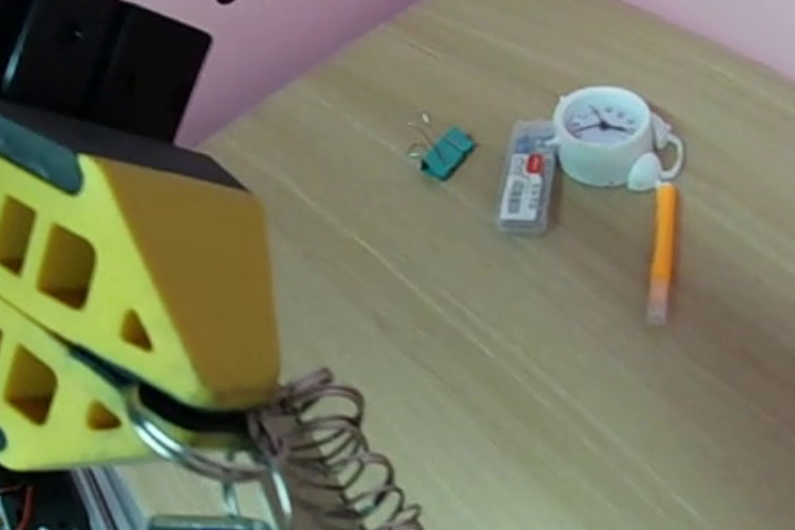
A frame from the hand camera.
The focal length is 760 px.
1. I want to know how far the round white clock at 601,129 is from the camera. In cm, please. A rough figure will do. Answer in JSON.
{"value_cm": 60}
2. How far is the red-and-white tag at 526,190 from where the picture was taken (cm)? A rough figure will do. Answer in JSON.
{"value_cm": 60}
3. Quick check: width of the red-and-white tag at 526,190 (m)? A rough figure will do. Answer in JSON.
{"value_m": 0.05}
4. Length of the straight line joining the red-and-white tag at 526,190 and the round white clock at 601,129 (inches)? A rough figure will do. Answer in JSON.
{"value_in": 4}
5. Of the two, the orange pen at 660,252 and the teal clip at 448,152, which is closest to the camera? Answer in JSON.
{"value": "orange pen"}
